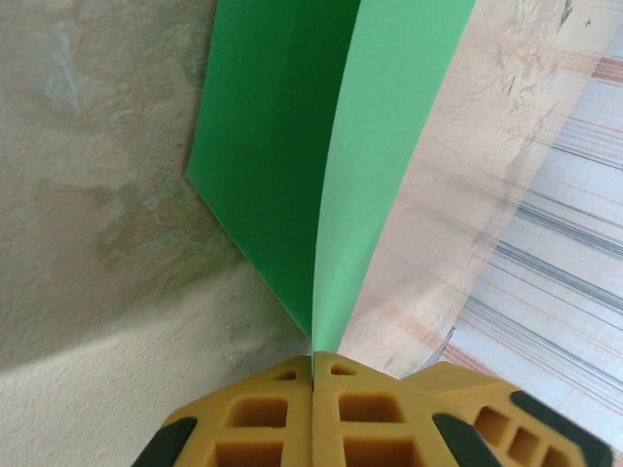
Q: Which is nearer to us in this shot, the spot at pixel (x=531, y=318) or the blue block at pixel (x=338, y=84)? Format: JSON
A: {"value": null}
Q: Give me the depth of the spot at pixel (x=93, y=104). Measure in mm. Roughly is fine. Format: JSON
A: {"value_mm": 60}
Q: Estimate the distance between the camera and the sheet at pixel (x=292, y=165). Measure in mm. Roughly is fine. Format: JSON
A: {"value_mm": 71}
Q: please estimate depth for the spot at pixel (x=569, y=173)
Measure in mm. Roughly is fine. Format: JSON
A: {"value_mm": 559}
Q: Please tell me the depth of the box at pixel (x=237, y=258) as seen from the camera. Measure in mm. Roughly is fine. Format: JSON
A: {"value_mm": null}
